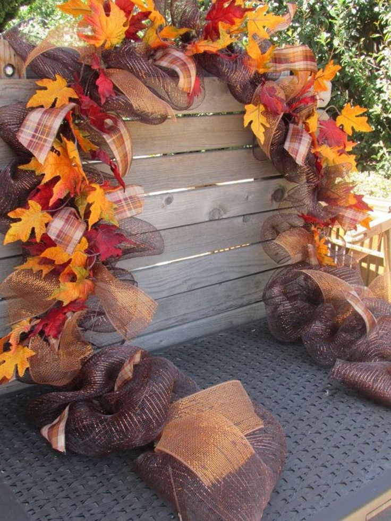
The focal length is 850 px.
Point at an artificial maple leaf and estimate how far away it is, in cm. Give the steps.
Position in the image: (60, 169)
Endpoints: (56, 141), (65, 195)
Apparent size = sqrt((65 - 56)^2 + (195 - 141)^2) = 55 px
Physical size ≈ 10.6 cm
Depth = focal length * physical size / apparent size = 850 * 10.6 / 55 = 163.8 cm
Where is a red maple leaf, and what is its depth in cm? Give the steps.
Position in the image: (57, 319)
Endpoints: (30, 335), (82, 300)
Apparent size = sqrt((82 - 30)^2 + (335 - 300)^2) = 63 px
Physical size ≈ 12.9 cm
Depth = focal length * physical size / apparent size = 850 * 12.9 / 63 = 174.0 cm
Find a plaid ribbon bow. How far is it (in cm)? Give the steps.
Position in the image: (42, 129)
Endpoints: (27, 150), (67, 103)
Apparent size = sqrt((67 - 27)^2 + (150 - 103)^2) = 62 px
Physical size ≈ 11.7 cm
Depth = focal length * physical size / apparent size = 850 * 11.7 / 62 = 160.4 cm
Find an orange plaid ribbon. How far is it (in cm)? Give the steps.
Position in the image: (119, 145)
Endpoints: (115, 118), (127, 173)
Apparent size = sqrt((127 - 115)^2 + (173 - 118)^2) = 56 px
Physical size ≈ 11.5 cm
Depth = focal length * physical size / apparent size = 850 * 11.5 / 56 = 174.6 cm
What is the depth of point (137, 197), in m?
1.776
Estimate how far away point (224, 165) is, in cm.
213.2
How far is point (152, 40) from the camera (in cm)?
177.5
